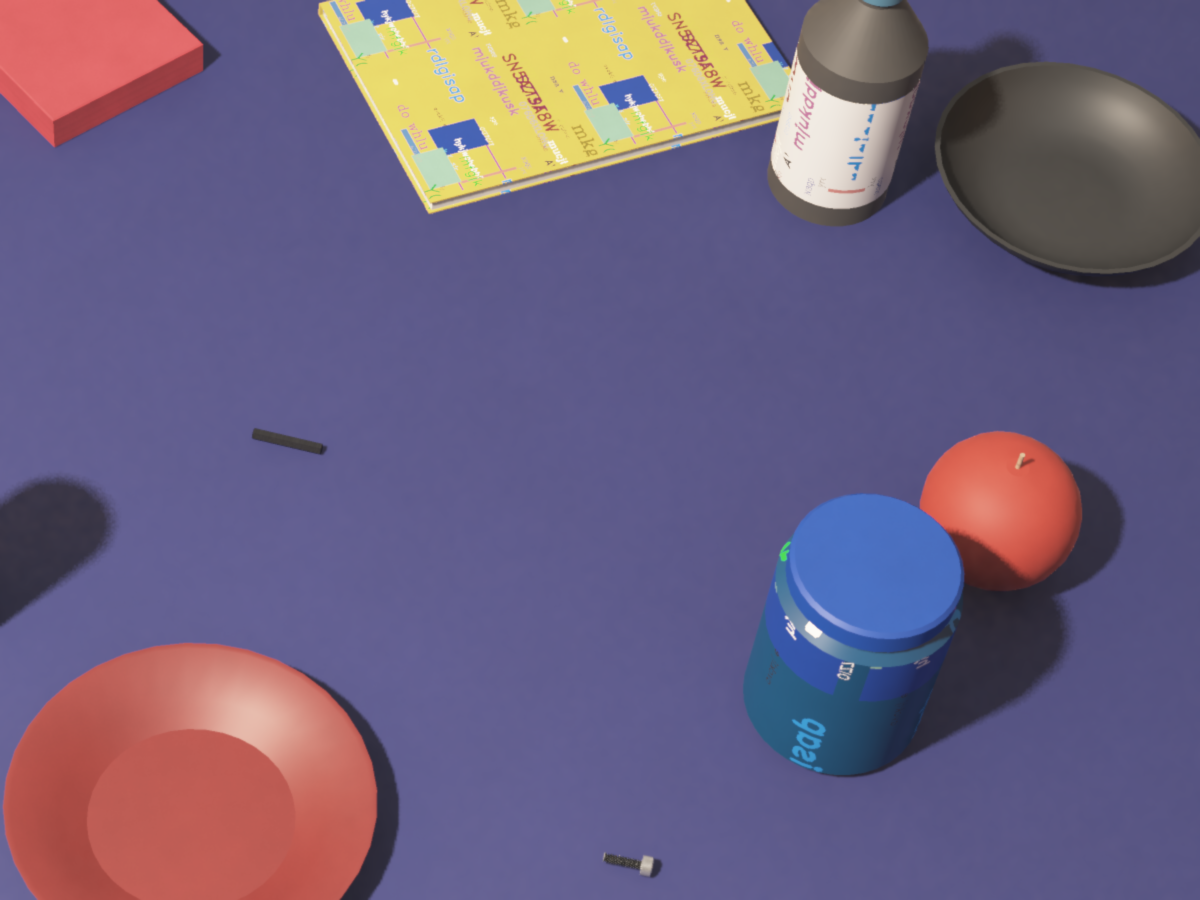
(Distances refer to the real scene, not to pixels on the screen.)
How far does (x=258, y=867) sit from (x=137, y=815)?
62mm

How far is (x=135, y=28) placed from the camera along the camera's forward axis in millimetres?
1585

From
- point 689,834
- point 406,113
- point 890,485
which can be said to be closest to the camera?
point 689,834

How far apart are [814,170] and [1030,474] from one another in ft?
0.81

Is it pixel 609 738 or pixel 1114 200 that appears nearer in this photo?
pixel 609 738

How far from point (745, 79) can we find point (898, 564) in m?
0.43

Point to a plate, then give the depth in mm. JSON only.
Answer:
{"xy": [190, 783], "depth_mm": 1320}

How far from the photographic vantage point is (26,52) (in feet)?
5.13

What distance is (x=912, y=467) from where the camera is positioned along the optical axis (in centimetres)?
149.0

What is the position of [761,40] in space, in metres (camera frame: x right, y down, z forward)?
(0.095, -0.240, 1.657)

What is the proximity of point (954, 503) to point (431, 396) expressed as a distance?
0.921ft

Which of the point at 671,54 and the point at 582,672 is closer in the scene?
the point at 582,672

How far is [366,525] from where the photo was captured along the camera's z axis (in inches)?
56.13

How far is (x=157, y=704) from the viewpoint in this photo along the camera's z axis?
1337 millimetres

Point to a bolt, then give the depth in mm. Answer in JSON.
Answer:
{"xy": [642, 864], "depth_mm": 1317}

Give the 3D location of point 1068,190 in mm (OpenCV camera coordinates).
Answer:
(268, -149, 1620)

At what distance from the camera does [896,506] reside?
1318 mm

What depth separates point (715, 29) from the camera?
65.26 inches

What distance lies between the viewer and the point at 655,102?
161.6cm
